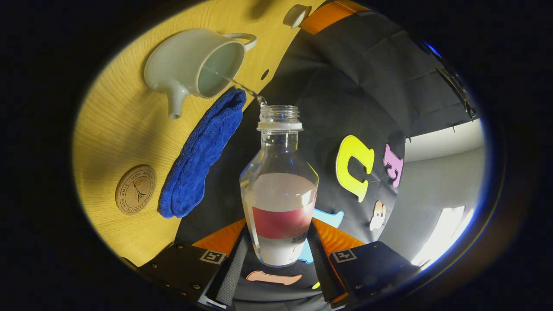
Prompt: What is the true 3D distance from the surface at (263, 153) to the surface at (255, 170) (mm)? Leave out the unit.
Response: 13

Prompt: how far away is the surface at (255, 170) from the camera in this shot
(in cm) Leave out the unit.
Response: 9

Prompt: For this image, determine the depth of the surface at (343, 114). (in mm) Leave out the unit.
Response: 594

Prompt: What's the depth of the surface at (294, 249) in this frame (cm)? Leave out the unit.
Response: 10

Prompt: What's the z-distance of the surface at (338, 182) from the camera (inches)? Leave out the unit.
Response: 23

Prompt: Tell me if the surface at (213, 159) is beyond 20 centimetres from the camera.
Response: yes

